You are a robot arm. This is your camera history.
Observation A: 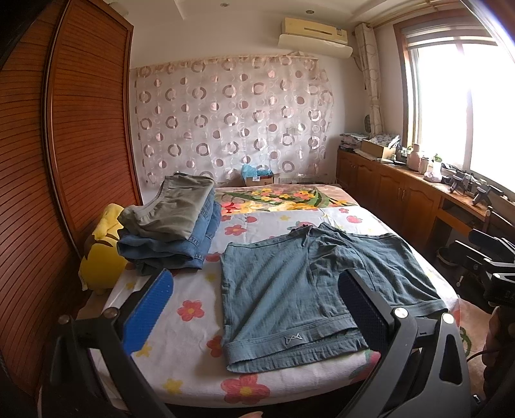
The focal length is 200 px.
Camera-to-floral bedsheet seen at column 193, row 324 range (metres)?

0.25

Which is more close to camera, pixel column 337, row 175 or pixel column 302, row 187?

pixel column 302, row 187

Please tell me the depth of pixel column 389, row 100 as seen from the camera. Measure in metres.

1.52

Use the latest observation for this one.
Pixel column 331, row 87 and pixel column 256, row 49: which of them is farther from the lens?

pixel column 331, row 87

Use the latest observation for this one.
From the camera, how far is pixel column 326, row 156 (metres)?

2.20

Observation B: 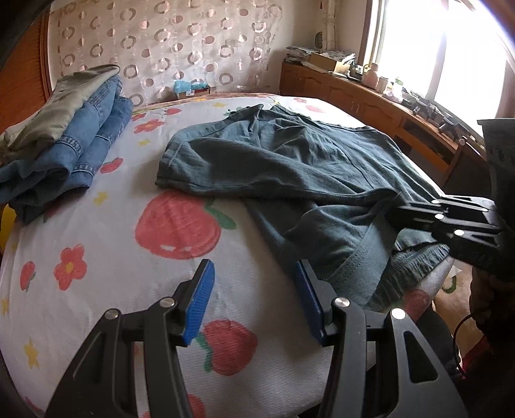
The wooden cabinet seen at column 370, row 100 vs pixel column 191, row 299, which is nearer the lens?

pixel column 191, row 299

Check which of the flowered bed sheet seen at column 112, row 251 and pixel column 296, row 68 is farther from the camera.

pixel column 296, row 68

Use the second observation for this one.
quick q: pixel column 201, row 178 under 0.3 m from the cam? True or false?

True

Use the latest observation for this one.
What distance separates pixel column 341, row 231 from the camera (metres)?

0.12

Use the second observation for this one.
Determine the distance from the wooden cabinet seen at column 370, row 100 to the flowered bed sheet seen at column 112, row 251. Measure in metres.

1.55

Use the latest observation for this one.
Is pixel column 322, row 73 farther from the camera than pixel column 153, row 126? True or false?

True

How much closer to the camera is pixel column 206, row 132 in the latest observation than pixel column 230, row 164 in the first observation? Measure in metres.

1.90

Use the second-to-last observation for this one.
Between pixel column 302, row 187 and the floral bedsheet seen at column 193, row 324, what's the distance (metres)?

1.47

